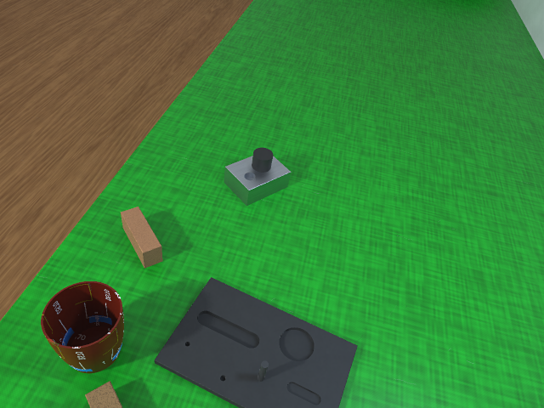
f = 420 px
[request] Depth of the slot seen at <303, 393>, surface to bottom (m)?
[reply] 0.003 m
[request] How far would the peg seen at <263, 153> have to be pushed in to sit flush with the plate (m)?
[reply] 0.024 m
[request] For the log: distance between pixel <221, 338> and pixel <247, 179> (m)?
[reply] 0.252 m
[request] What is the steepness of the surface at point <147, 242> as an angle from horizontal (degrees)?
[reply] 0°
